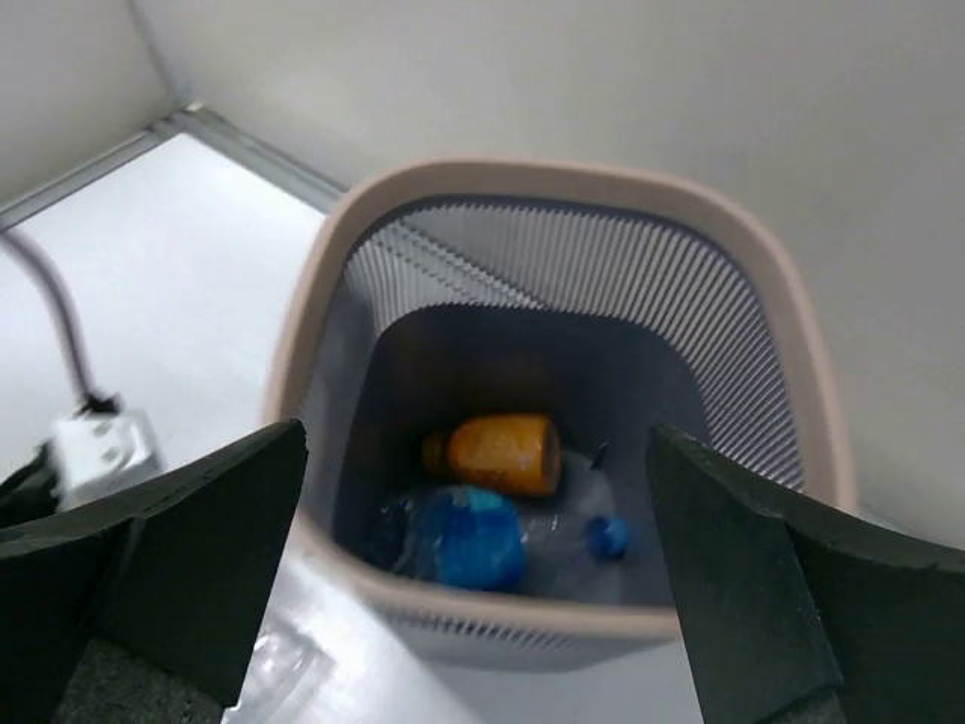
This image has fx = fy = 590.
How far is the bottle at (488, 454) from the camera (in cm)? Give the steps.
True size ≈ 12.5 cm
Endpoints: (421, 454), (561, 454)
Size in the image = 561 − 421 = 140 px
Depth = focal length × true size ÷ size in the image = 590 × 12.5 ÷ 140 = 52.7 cm
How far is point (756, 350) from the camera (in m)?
0.331
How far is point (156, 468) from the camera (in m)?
0.352
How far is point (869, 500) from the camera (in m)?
0.591
